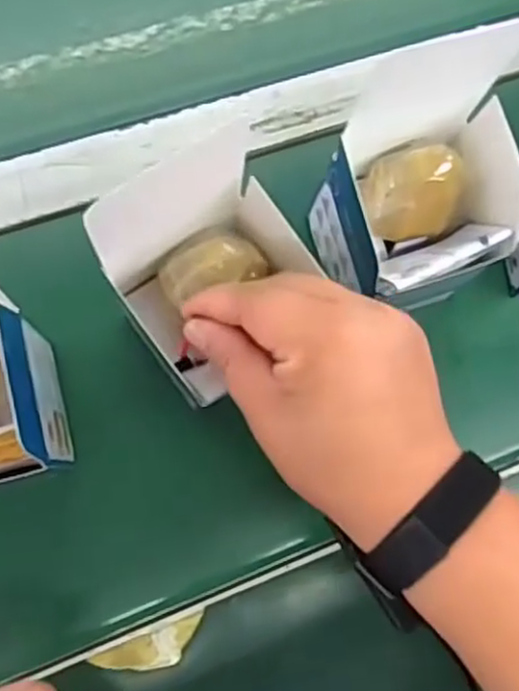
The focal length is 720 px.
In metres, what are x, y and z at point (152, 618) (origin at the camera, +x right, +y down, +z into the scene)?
(-0.064, 0.167, 0.433)

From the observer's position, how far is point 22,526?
454mm

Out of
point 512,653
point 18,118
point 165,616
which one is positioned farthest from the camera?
point 18,118

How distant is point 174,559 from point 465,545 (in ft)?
0.828

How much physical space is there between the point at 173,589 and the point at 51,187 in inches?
10.57

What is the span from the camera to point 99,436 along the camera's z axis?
465 millimetres

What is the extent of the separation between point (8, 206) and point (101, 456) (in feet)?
0.534

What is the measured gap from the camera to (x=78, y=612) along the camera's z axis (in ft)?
1.518

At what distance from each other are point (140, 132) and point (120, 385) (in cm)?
16.5

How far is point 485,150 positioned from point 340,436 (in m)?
0.204

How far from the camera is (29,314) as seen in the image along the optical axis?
43.9 centimetres

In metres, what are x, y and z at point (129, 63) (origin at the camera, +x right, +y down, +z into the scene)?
(-0.083, -0.182, 0.498)

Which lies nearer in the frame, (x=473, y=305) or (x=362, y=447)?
(x=362, y=447)

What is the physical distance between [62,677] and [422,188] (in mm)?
346

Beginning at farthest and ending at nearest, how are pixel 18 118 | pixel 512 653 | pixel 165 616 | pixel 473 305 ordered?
pixel 473 305 > pixel 18 118 > pixel 165 616 > pixel 512 653

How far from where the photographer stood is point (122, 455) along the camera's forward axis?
1.548 ft

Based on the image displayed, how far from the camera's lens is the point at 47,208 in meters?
0.461

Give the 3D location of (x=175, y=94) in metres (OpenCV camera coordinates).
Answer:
(-0.055, -0.168, 0.513)

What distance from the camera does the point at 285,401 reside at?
0.294 meters

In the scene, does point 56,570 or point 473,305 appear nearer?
point 56,570

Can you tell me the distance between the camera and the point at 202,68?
0.511 m

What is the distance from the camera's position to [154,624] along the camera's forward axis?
430mm

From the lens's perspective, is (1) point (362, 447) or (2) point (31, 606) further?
(2) point (31, 606)
